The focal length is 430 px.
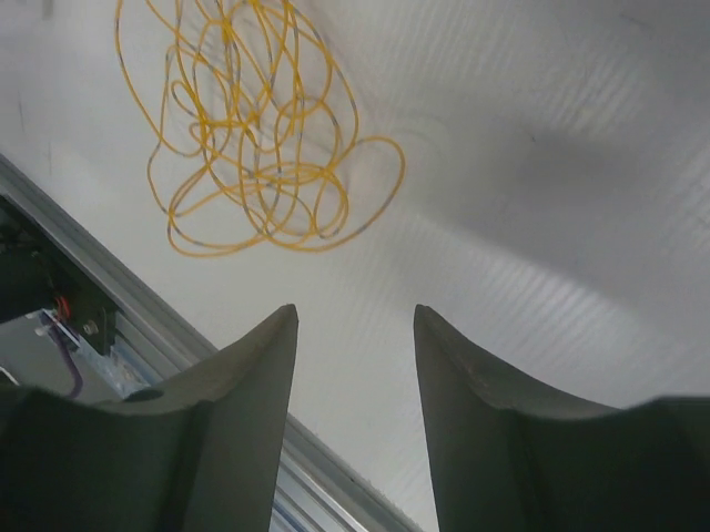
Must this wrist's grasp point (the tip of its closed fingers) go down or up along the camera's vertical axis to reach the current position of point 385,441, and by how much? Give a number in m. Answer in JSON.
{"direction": "down", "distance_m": 0.081}

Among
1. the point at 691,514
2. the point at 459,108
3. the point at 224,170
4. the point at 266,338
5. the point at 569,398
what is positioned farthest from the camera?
the point at 224,170

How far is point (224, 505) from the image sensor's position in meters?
0.07

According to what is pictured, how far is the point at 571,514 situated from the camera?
4.9cm

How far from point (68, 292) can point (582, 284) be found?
0.43 meters

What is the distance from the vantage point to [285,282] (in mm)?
252

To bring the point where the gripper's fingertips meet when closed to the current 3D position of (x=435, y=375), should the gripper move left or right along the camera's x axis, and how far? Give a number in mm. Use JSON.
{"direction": "right", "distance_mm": 22}

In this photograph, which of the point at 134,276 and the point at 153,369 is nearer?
the point at 134,276

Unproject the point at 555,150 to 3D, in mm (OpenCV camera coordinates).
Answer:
(71, -44, 154)

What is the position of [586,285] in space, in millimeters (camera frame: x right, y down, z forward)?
(87, 5, 163)

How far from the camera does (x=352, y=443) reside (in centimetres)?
26.8

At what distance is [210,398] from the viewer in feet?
0.24

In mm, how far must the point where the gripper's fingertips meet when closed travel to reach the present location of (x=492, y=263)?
69

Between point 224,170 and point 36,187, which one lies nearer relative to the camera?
point 224,170

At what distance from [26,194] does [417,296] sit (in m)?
0.41

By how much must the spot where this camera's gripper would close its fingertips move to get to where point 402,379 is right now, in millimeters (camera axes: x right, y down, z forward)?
(26, 39, 79)

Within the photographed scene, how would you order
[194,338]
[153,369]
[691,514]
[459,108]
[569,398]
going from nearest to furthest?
[691,514]
[569,398]
[459,108]
[194,338]
[153,369]

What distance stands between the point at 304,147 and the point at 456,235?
3.41 inches

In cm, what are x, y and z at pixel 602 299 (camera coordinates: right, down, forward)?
(9.3, 1.0, 16.2)

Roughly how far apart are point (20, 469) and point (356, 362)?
0.21 meters

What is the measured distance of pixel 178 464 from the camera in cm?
5.5

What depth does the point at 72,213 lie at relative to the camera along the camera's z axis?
37.0cm

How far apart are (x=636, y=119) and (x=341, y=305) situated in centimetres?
15.3

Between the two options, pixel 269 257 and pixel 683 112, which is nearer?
pixel 683 112

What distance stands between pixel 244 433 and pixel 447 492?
0.161 ft

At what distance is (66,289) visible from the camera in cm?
40.2

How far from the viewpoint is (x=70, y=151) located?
337 millimetres
